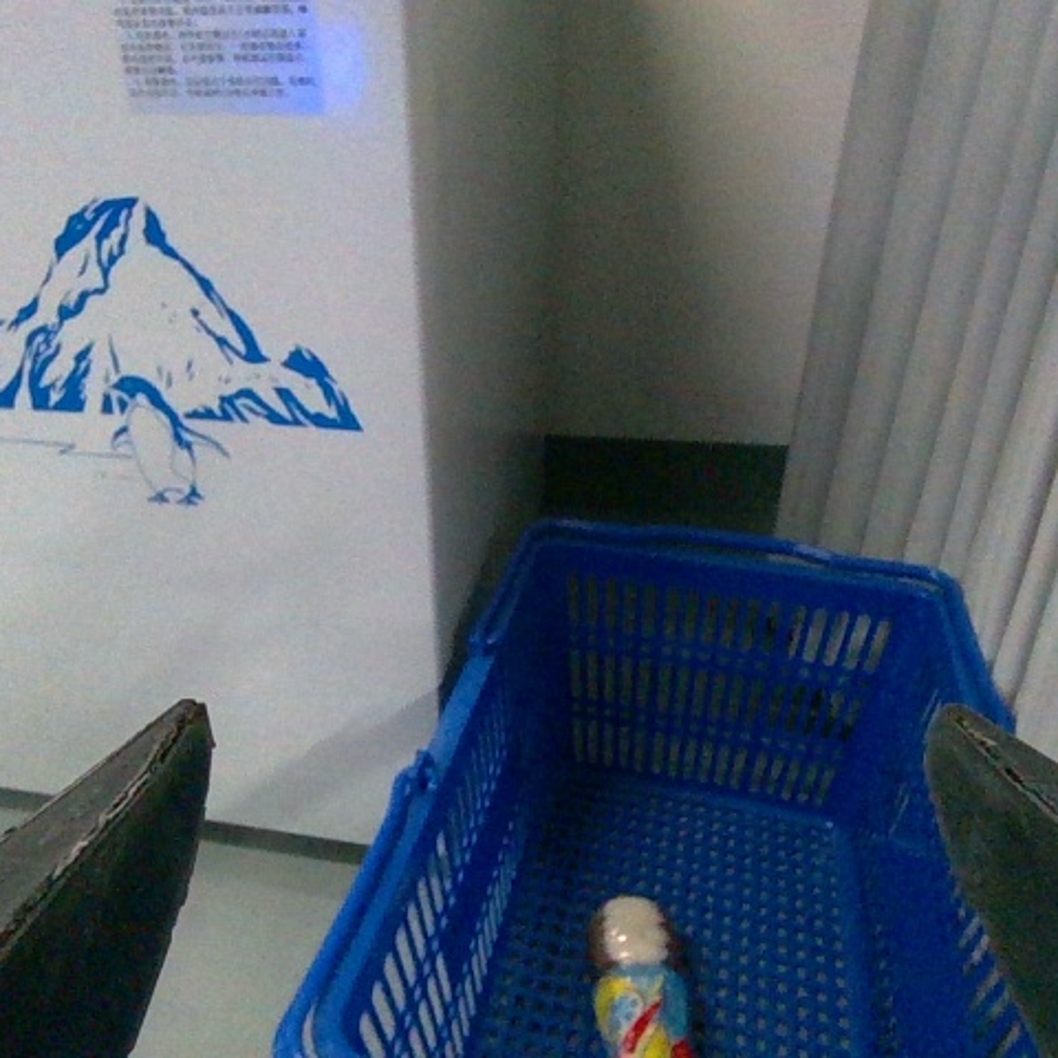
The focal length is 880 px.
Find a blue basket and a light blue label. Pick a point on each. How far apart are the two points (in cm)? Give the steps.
Blue basket: at (688, 715), depth ~ 73.0 cm
Light blue label: at (212, 56), depth ~ 39.3 cm
Offset across the image ~ 46.6 cm
Depth offset = 73.0 - 39.3 = 33.7 cm
Distance = sqrt(offset across the image**2 + depth offset**2) = sqrt(46.6**2 + 33.7**2) = 57.5 cm
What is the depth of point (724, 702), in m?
0.714
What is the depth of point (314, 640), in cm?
56.7
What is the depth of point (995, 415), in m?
0.557
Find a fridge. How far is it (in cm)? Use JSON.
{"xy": [164, 287], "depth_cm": 45.3}
